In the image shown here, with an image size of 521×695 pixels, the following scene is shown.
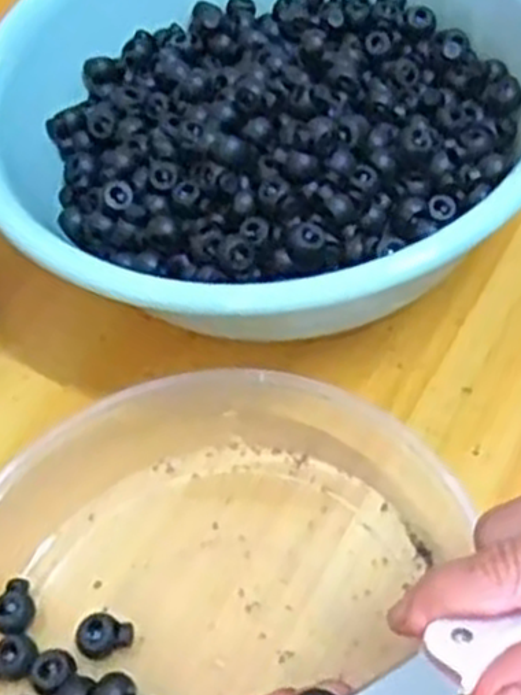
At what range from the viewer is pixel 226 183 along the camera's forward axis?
1.550 feet

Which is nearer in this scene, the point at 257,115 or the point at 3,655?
the point at 3,655

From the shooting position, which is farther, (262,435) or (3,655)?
(262,435)

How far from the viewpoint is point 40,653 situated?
1.403 feet

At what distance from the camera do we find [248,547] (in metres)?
0.447

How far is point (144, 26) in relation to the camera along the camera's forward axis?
1.903ft

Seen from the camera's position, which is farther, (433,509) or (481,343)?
(481,343)

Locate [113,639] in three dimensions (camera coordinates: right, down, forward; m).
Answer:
(-0.058, 0.117, 0.422)

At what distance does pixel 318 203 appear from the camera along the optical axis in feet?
1.516

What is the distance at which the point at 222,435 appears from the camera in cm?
48.0

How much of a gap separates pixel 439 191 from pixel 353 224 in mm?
50

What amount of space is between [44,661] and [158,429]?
0.114 metres

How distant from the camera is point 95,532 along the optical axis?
1.512 feet

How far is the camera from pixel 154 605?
17.20 inches

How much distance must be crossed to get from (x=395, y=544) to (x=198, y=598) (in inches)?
3.43

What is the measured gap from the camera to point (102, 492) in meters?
0.473

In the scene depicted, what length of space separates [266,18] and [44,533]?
32.1 cm

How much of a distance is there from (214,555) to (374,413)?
0.308 feet

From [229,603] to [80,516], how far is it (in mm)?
83

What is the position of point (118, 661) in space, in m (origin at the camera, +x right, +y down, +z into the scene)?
(-0.057, 0.127, 0.427)

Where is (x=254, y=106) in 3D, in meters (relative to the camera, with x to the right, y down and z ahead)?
(-0.003, -0.121, 0.489)
